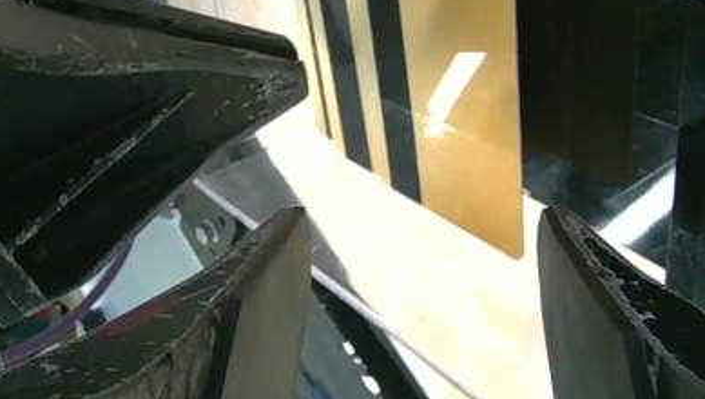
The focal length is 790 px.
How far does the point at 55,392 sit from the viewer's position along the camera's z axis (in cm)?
7.0

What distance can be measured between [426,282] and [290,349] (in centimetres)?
15.7

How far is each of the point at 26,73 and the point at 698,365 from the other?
0.412 ft

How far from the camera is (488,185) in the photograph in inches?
6.94

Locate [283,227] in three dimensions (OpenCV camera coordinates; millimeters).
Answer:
(-11, 4, 132)

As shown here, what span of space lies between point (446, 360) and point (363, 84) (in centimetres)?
13.4

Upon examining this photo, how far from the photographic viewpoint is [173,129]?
0.183m

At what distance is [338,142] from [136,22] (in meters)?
0.078

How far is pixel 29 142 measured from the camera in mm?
163

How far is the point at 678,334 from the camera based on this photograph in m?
0.085

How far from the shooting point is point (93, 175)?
17.1 centimetres

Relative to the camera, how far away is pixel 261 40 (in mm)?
189

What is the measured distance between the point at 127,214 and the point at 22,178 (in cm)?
2.7

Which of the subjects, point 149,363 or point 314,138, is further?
point 314,138

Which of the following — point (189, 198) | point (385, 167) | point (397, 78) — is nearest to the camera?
point (397, 78)

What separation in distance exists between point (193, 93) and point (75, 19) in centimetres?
3.1

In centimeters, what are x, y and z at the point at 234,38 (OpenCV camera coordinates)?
(-2.7, -3.7, 18.3)

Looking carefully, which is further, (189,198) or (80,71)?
(189,198)

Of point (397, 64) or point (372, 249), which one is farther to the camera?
point (372, 249)

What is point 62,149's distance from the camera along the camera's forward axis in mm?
168

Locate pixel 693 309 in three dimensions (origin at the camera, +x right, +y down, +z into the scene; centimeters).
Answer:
(4.2, 1.4, 9.4)

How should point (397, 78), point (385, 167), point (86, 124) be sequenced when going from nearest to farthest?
point (86, 124) < point (397, 78) < point (385, 167)

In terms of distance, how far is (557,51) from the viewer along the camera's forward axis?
0.468ft
